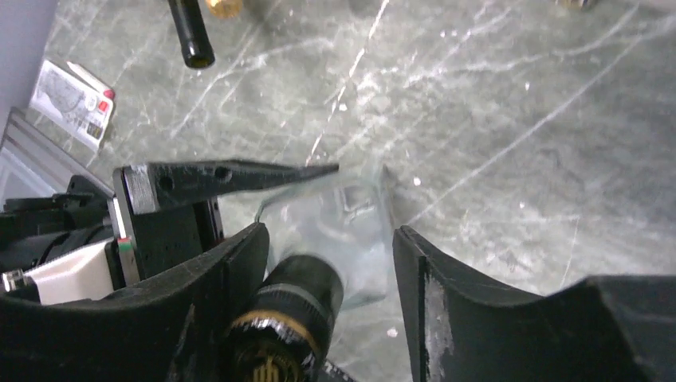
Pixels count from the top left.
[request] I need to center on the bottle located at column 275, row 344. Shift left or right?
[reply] left
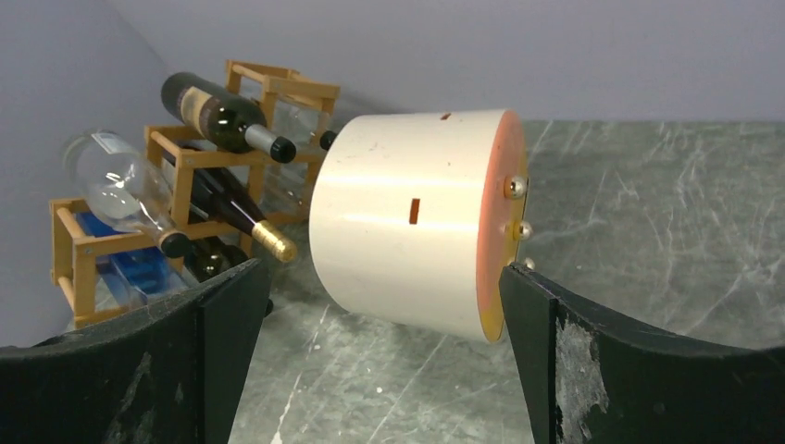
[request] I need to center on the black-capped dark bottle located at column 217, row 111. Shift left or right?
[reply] left
